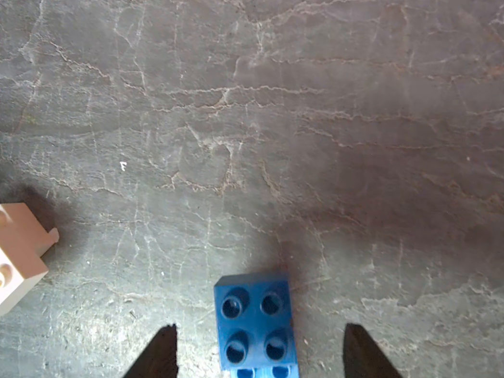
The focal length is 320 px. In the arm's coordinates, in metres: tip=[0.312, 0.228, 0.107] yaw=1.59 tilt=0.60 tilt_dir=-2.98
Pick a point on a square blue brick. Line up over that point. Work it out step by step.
Square blue brick: at (250, 296)
Where the gripper would land: (266, 310)
Offset right in the picture ≈ -0.007 m
Offset up in the picture ≈ 0.004 m
Picture right, in the arm's axes = (cos(yaw), sin(yaw)) = (cos(1.59), sin(1.59)) = (-0.019, 1.000)
Picture up, in the arm's axes = (-sin(yaw), cos(yaw)) = (-1.000, -0.019)
Move = offset right × picture right + offset up × picture up = -0.007 × (-0.019, 1.000) + 0.004 × (-1.000, -0.019) = (-0.004, -0.007) m
Target = tip + move = (0.312, 0.228) + (-0.004, -0.007) = (0.308, 0.221) m
Length of the move = √((-0.004)² + (-0.007)²) = 0.008 m
Lined up before the move (within 0.02 m)? 0.008 < 0.02, so yes
